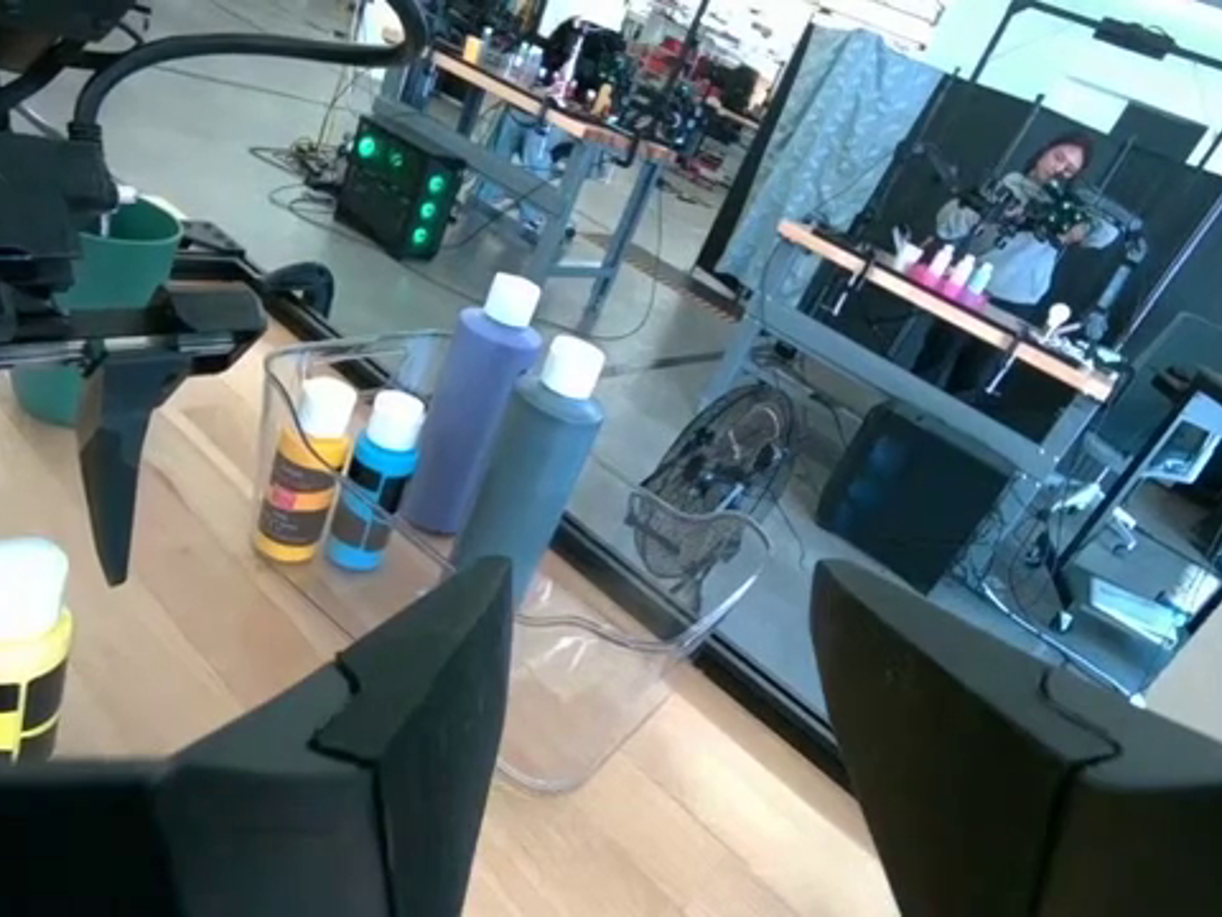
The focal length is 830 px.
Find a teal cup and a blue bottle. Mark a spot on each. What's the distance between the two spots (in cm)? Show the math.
Teal cup: at (126, 266), depth: about 43.4 cm
Blue bottle: at (385, 447), depth: about 42.5 cm
Offset across the image: about 16.9 cm
Depth offset = 43.4 - 42.5 = 0.9 cm
Total distance = sqrt(offset across the image^2 + depth offset^2) = sqrt(16.9^2 + 0.9^2) = 16.9 cm
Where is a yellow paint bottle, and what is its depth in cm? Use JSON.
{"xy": [311, 454], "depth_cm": 41.4}
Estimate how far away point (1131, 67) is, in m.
3.182
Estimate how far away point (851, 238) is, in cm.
304.2
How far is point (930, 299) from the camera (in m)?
2.724
